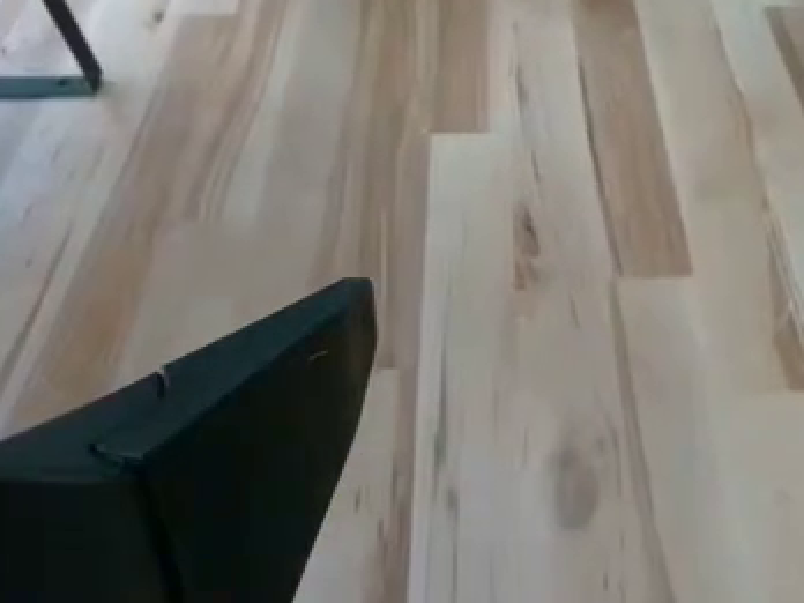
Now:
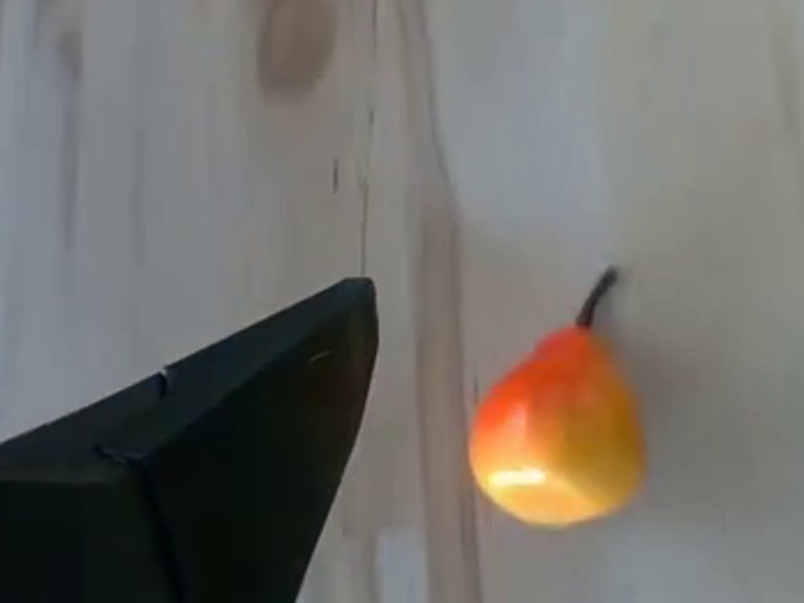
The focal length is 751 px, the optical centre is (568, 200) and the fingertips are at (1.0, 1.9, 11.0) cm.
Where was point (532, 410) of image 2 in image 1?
out of view
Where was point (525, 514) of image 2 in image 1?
out of view
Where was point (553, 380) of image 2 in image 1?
out of view
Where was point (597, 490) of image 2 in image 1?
out of view
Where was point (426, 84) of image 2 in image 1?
[652, 524]
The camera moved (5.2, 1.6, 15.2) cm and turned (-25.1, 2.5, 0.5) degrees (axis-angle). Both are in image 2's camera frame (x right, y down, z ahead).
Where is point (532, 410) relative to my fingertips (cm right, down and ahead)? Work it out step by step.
In image 1: out of view, so can't triangulate
Depth by eye: about 13.0 cm
Right of the camera = (x - centre x) * depth / focal length = (532 - 568) * 13.0 / 751 = -0.6 cm
Down from the camera = (y - centre y) * depth / focal length = (410 - 200) * 13.0 / 751 = 3.6 cm
Offset = (right, down, depth) - fingertips = (-0.6, 3.6, 13.0) - (1.0, 1.9, 11.0) = (-1.6, 1.7, 2.0) cm
Between the fingers? no
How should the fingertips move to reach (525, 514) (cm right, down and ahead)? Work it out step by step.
In image 1: out of view, so can't triangulate
Depth by eye: about 13.1 cm
Right of the camera = (x - centre x) * depth / focal length = (525 - 568) * 13.1 / 751 = -0.8 cm
Down from the camera = (y - centre y) * depth / focal length = (514 - 200) * 13.1 / 751 = 5.5 cm
Offset = (right, down, depth) - fingertips = (-0.8, 5.5, 13.1) - (1.0, 1.9, 11.0) = (-1.8, 3.6, 2.1) cm
Between the fingers? no
